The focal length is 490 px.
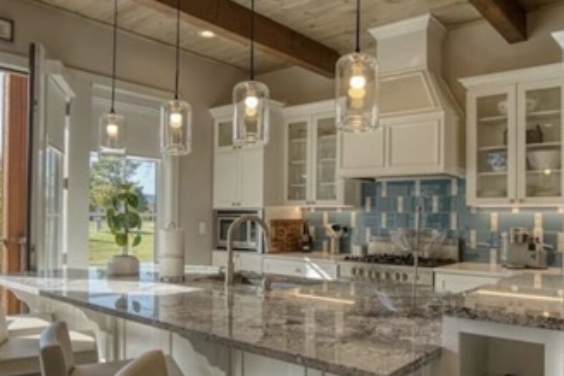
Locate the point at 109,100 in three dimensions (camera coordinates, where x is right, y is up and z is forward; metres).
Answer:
(-1.51, 0.76, 4.50)

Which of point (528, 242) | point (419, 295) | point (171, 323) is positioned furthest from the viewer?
point (528, 242)

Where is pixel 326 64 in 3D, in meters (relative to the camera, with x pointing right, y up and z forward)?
(0.44, 1.16, 4.73)

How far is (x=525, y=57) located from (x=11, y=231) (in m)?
4.72

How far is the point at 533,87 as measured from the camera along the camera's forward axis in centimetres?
356

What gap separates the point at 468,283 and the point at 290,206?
2.06m

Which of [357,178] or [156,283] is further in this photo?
[357,178]

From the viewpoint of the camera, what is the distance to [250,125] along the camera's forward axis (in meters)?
2.58

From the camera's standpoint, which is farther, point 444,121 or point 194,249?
point 194,249

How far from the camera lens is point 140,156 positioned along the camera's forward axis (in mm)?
4823

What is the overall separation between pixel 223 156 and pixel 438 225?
234 cm

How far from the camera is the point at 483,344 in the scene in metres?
1.69

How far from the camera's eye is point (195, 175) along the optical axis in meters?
5.18

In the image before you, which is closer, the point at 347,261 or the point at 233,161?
the point at 347,261

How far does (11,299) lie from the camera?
15.8 feet

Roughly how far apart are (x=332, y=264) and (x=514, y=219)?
1.55 meters

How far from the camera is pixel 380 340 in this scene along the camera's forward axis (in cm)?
143

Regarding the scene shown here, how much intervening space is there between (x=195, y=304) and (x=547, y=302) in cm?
128

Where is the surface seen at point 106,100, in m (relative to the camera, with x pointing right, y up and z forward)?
(-1.54, 0.76, 4.50)

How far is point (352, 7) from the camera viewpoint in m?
3.80

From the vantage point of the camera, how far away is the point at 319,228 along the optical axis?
511 centimetres

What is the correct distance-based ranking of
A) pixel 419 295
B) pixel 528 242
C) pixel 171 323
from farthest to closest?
pixel 528 242
pixel 419 295
pixel 171 323

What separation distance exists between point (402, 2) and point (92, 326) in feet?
10.0
